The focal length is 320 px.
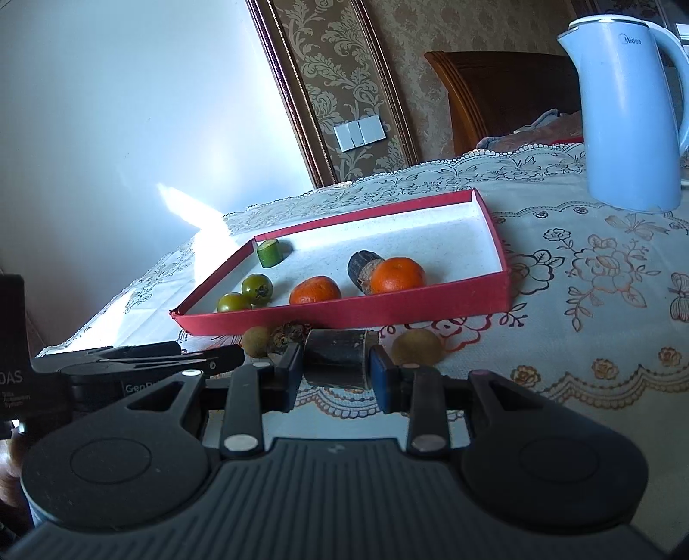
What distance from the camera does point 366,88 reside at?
964mm

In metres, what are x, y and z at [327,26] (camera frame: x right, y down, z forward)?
(-0.024, -0.826, 0.848)

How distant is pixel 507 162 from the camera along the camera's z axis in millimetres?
517

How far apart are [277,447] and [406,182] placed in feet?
1.894

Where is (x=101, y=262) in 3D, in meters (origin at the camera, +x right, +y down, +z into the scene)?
(-0.806, -0.037, 0.901)

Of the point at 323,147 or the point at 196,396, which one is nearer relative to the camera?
the point at 196,396

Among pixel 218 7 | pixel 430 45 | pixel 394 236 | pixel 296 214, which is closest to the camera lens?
pixel 394 236

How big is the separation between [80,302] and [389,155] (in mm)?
1255

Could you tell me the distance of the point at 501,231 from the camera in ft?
0.993

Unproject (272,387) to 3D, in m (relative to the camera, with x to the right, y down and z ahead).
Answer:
(-0.019, 0.036, 0.095)

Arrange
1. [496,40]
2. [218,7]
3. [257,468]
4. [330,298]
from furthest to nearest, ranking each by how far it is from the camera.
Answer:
[496,40] > [218,7] > [330,298] > [257,468]

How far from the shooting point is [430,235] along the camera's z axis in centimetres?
34.4

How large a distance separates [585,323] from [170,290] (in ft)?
1.801

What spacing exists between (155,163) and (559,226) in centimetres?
104.6

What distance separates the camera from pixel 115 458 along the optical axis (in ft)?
0.140

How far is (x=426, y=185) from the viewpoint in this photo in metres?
0.538

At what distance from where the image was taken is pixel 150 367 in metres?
0.151

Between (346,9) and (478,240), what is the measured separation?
104.7 cm

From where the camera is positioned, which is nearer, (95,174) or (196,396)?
(196,396)

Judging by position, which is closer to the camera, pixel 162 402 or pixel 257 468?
pixel 257 468

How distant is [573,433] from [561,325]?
15.5 centimetres

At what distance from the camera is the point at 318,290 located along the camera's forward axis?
260mm

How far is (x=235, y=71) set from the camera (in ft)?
2.749
